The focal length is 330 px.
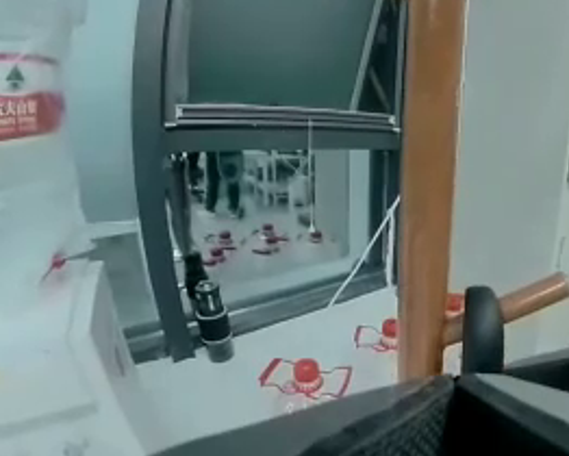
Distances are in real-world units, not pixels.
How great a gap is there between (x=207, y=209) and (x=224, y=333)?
0.66 metres

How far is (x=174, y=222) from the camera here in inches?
51.82

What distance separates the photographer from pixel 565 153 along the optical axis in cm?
64.8

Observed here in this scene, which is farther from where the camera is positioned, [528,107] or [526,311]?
[528,107]

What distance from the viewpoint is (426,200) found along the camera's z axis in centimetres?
16.5

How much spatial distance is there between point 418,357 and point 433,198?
0.11 metres

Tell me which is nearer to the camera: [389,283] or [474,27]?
[474,27]

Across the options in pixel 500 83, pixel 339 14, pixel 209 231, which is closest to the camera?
pixel 500 83

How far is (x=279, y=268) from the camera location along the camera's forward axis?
179.5cm

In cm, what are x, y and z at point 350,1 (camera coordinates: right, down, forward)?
(19.6, -94.8, 121.7)

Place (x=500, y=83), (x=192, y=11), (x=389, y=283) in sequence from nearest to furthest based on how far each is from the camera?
(x=500, y=83) → (x=192, y=11) → (x=389, y=283)

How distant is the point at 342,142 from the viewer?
119.8cm

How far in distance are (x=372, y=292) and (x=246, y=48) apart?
109.0 cm

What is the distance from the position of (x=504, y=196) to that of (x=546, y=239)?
7.95 inches

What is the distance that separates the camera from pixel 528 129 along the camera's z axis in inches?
29.61

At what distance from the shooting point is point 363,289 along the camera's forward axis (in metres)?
1.41

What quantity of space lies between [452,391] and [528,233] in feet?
3.22

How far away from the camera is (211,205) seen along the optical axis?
1.59 meters

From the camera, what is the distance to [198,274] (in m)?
1.37

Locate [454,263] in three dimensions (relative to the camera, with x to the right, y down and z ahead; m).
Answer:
(0.629, 0.146, 1.128)

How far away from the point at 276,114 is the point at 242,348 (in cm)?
78.1

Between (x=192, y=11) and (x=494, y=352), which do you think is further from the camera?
(x=192, y=11)

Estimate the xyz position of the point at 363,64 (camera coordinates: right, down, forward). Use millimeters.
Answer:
(301, -731, 1355)
